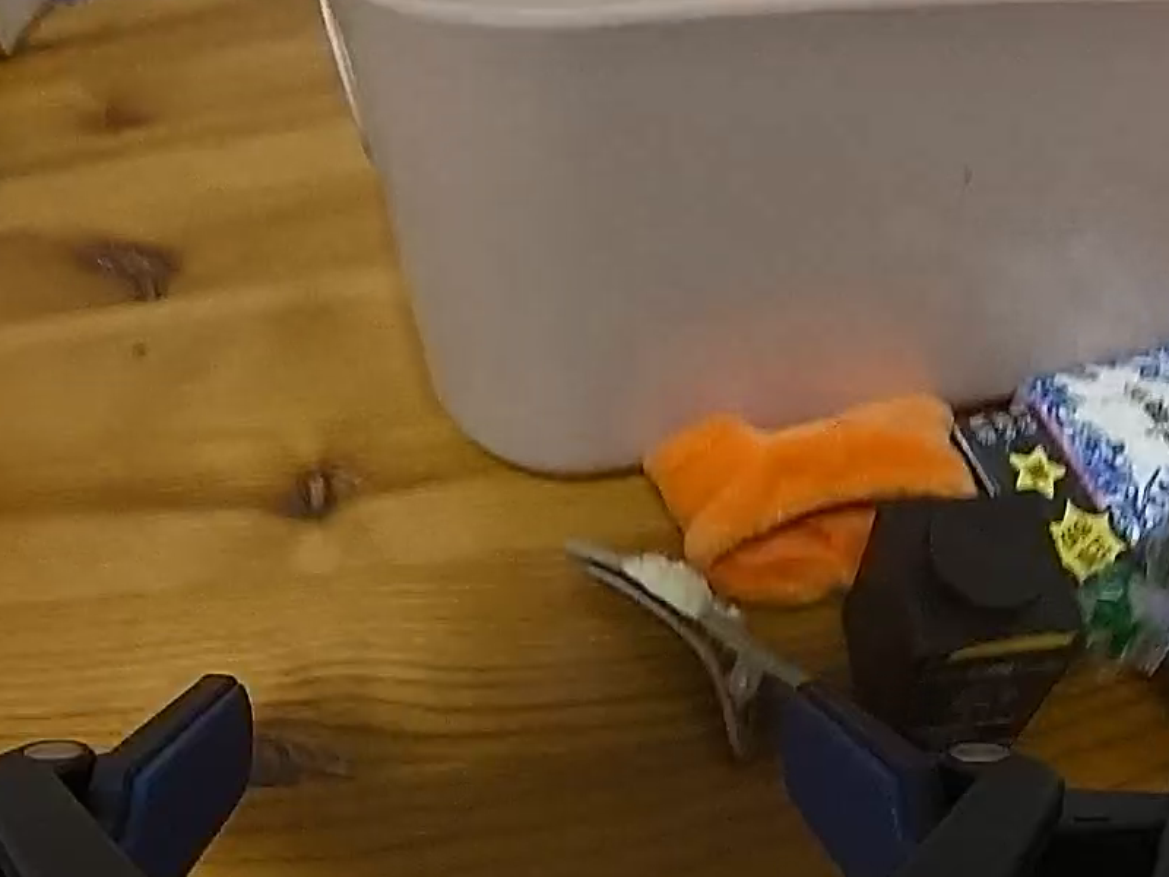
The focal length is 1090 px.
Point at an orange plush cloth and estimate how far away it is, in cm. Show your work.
Location: (791, 491)
Opposite edges: (672, 520), (975, 486)
Size in the image = √((975 - 672)² + (520 - 486)²) = 305 px
Actual size ≈ 6.2 cm
Distance = focal length · actual size / size in the image = 1090 · 6.2 / 305 = 22.2 cm
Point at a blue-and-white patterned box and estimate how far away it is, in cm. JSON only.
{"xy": [1163, 418], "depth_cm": 21.5}
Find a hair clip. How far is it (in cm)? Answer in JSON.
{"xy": [696, 623], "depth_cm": 20.2}
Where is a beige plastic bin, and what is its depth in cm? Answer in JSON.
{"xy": [871, 97], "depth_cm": 15.8}
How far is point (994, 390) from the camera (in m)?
0.23
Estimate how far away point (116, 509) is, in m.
0.24
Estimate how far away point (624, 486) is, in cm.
24.0
